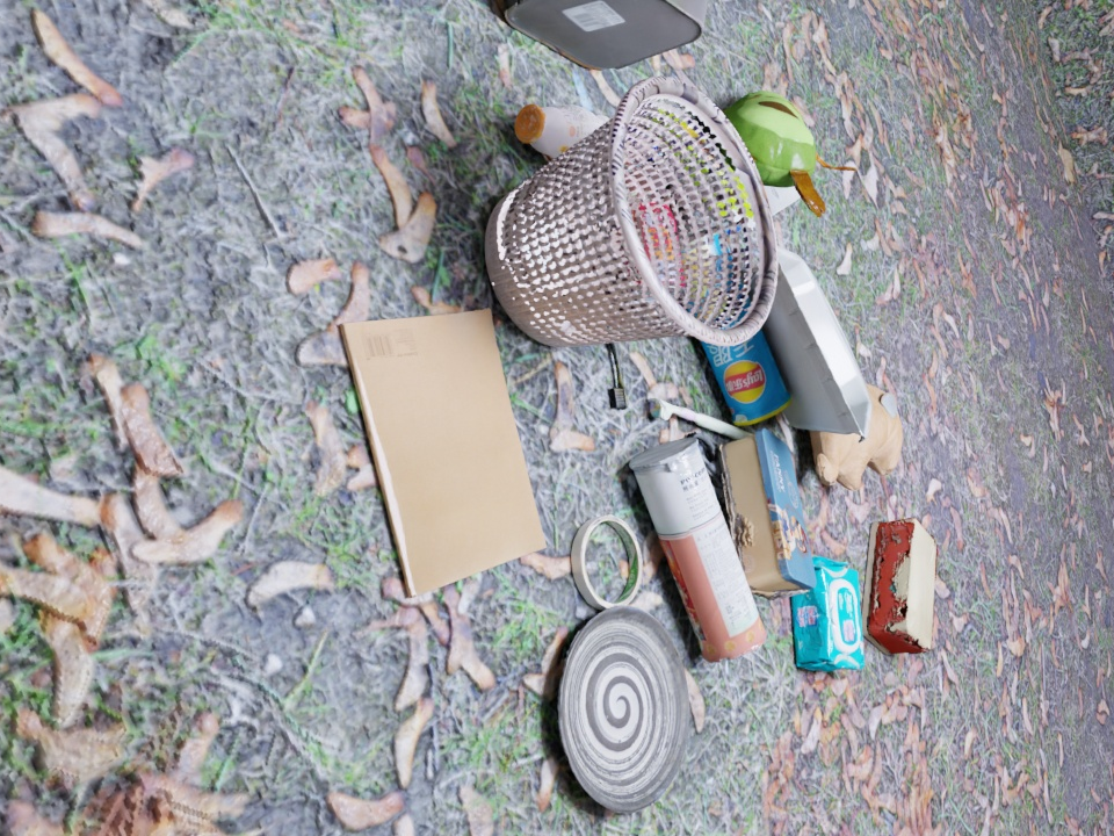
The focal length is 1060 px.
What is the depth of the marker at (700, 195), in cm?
114.7
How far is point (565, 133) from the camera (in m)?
0.969
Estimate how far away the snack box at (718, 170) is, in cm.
115.7
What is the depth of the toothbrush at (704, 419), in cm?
114.7
